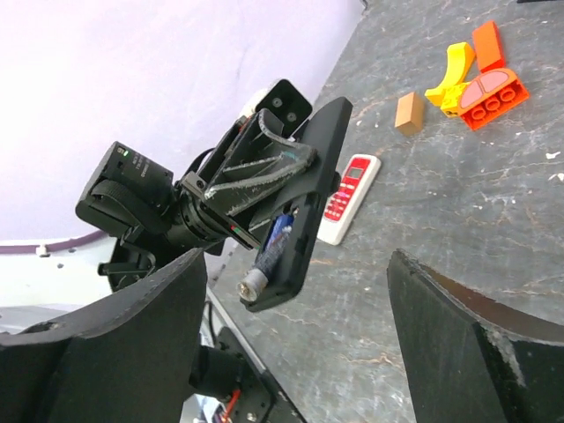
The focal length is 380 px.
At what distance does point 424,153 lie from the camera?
45.7cm

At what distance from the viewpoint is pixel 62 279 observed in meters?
0.36

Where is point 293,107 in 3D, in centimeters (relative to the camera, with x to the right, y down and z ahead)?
(1.1, -9.3, 33.8)

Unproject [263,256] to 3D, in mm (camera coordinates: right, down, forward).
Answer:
(-8, 21, 177)

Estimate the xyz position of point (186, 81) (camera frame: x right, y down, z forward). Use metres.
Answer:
(-0.181, -0.247, 0.734)

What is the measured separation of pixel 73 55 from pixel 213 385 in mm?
572

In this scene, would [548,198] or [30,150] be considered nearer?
[548,198]

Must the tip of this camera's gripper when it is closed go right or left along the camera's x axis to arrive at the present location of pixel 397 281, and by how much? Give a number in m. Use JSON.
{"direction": "right", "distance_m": 0.034}

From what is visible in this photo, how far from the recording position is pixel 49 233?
0.69m

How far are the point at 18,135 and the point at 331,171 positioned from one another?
641 mm

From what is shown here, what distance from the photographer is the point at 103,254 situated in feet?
1.20

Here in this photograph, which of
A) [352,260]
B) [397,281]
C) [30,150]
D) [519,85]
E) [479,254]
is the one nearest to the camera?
[397,281]

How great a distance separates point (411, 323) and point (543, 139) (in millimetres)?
323

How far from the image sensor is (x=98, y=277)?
14.01 inches

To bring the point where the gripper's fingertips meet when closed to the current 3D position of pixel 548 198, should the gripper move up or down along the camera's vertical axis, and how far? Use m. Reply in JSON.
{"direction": "up", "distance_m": 0.028}

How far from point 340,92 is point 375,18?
0.17 meters

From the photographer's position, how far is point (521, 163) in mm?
349

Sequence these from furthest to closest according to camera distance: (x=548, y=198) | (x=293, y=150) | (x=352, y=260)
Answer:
(x=352, y=260)
(x=548, y=198)
(x=293, y=150)

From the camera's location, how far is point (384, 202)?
0.48 meters

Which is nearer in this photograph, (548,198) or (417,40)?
(548,198)

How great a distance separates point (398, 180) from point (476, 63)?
6.72 inches

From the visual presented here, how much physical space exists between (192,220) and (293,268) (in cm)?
17.4

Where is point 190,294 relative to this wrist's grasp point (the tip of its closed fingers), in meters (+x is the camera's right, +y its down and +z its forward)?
(-0.036, 0.010, -0.023)

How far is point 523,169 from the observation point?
0.34 meters

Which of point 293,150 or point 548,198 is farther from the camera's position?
point 548,198

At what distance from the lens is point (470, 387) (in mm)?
75

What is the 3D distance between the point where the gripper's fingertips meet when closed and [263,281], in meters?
0.02
